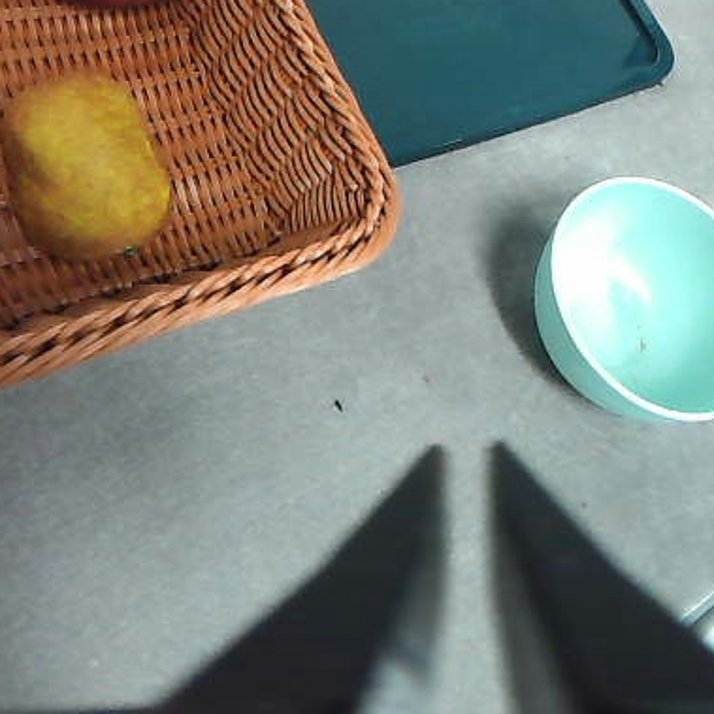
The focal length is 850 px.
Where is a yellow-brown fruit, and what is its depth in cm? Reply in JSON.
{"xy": [81, 164], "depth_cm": 30.6}
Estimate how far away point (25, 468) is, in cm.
30.7
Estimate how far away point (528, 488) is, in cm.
10.3
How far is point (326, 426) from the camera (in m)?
0.358
